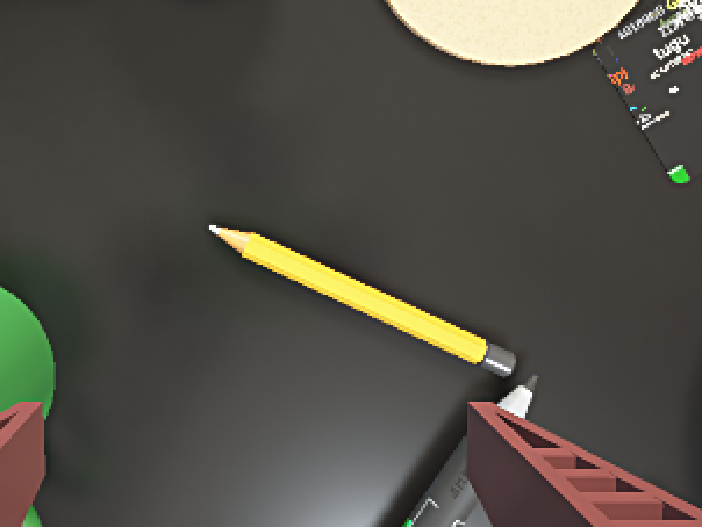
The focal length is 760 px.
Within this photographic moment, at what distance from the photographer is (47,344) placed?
0.239 meters

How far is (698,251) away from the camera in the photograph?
0.875 feet

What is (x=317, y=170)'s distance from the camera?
0.245m

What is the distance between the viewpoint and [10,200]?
233 mm

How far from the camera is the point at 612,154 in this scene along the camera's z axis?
25.8cm
